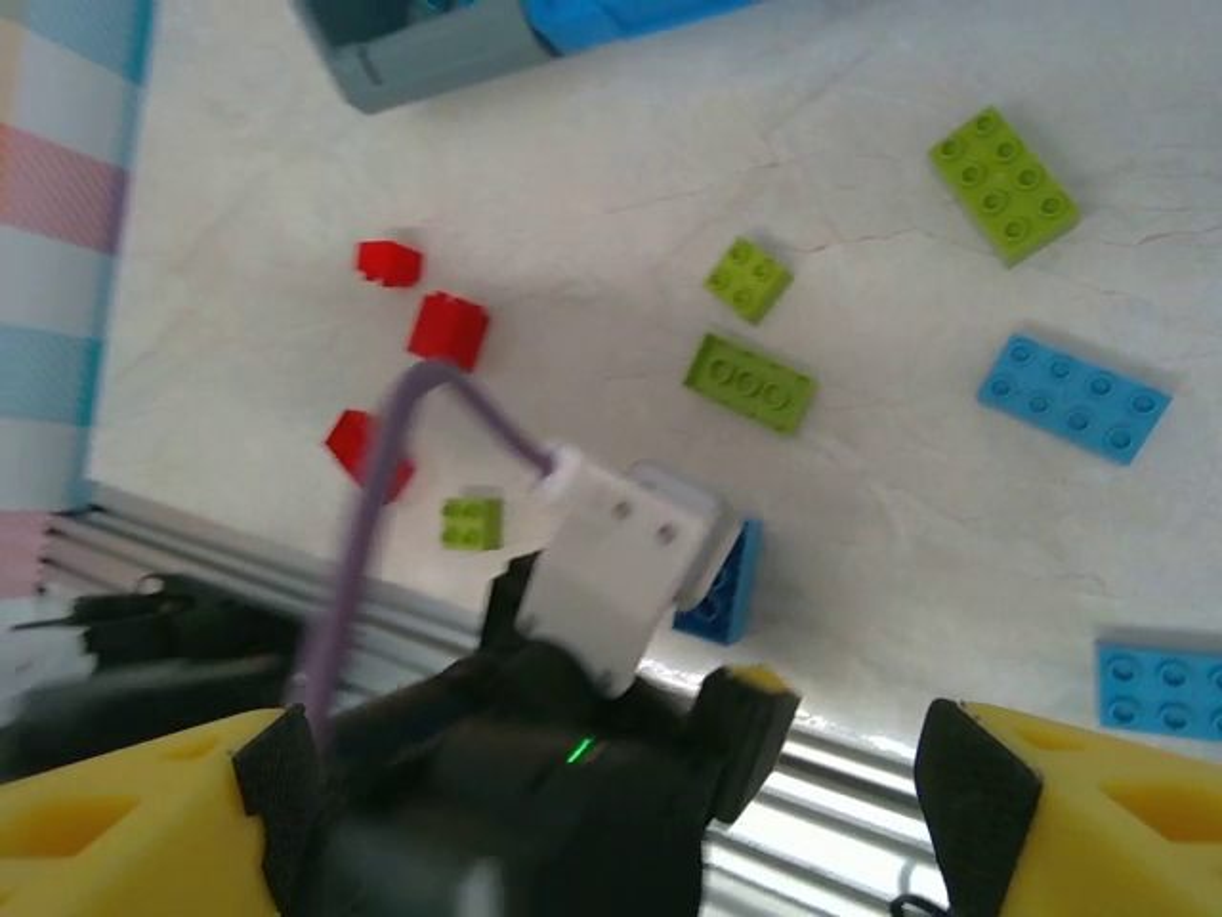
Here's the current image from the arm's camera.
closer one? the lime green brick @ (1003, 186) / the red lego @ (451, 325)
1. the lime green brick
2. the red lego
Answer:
1
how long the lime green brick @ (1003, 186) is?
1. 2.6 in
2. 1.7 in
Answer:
1
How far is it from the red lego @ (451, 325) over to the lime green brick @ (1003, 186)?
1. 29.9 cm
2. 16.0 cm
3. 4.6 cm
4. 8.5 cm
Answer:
1
